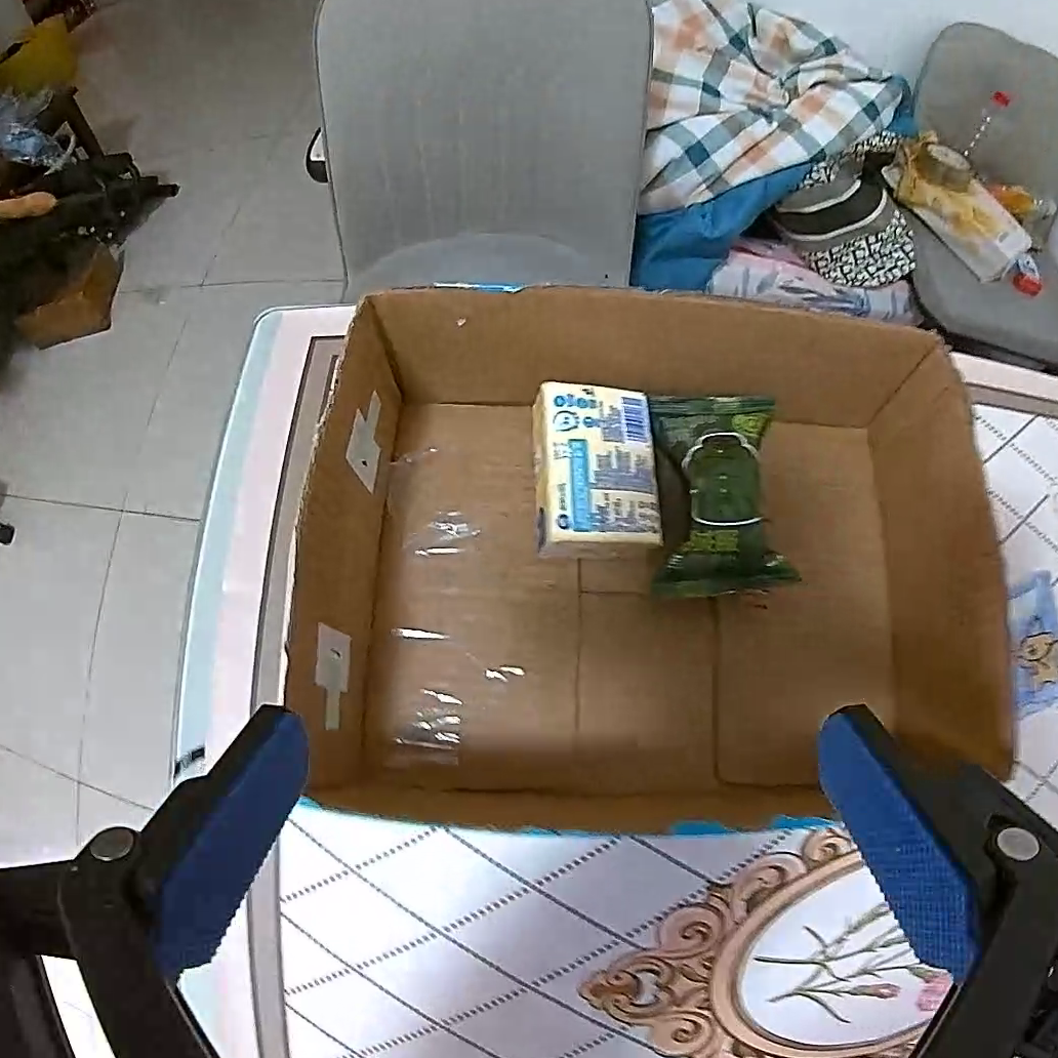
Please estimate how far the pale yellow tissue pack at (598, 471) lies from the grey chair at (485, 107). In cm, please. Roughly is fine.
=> 52 centimeters or so.
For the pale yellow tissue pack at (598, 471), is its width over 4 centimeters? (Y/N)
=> Y.
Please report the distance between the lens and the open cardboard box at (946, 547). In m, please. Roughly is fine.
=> 0.29 meters from the camera.
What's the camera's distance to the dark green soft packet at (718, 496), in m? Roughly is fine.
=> 0.31 meters from the camera.
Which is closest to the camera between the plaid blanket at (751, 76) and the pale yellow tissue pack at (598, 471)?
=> Looks like the pale yellow tissue pack.
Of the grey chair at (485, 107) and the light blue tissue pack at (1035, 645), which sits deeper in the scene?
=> The more distant is the grey chair.
